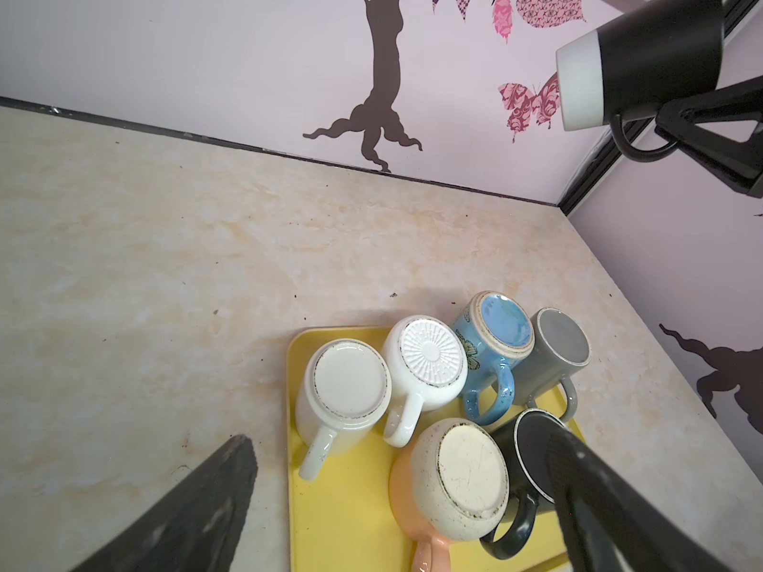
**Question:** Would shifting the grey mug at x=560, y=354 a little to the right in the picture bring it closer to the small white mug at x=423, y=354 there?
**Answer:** no

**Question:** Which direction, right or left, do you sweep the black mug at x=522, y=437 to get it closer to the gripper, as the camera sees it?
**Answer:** left

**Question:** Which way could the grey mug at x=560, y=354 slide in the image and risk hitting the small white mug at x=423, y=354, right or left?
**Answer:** left

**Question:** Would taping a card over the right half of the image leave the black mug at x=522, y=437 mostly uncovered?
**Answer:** no

